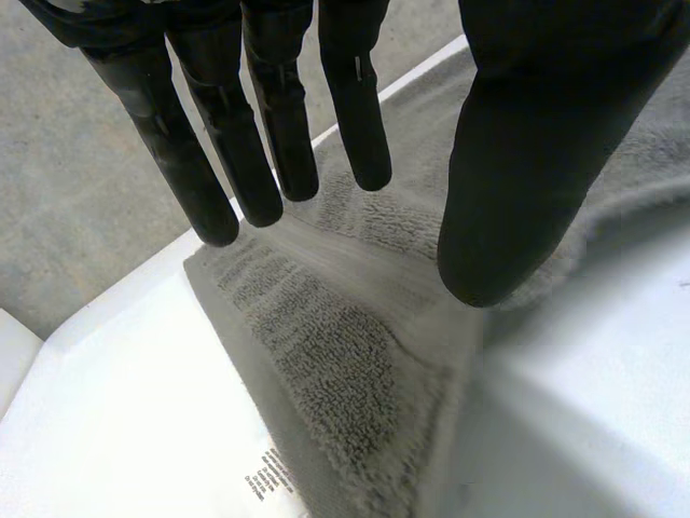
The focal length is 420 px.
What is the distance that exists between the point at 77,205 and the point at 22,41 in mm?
195

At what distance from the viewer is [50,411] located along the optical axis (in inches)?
14.24

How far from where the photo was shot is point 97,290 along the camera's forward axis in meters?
0.595

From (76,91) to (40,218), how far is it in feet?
0.556

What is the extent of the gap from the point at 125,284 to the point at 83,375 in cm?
20.6

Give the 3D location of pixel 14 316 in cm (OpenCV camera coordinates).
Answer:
(-44.4, 7.3, 56.2)

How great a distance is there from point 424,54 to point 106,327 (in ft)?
1.991

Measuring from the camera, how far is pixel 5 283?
1.806 feet

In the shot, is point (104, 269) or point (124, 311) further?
point (104, 269)

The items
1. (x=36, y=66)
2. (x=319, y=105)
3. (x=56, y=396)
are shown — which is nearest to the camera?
(x=56, y=396)

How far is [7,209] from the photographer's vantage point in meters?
0.530

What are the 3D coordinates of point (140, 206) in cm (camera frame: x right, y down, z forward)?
(-28.7, -7.8, 58.8)

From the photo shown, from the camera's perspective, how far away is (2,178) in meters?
0.519

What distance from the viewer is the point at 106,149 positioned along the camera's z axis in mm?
552

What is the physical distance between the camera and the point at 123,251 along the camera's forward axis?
59.6cm

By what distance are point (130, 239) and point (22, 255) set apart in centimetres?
13.1

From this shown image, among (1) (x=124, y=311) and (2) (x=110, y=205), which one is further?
(2) (x=110, y=205)

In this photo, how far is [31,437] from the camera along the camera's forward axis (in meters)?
0.344

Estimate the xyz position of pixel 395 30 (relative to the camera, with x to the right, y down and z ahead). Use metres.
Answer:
(0.077, -0.362, 0.656)

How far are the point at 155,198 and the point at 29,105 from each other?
6.89 inches

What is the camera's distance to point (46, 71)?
1.660 feet

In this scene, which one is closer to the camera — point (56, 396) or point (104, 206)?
point (56, 396)

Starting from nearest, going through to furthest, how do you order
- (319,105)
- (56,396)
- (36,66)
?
(56,396), (36,66), (319,105)
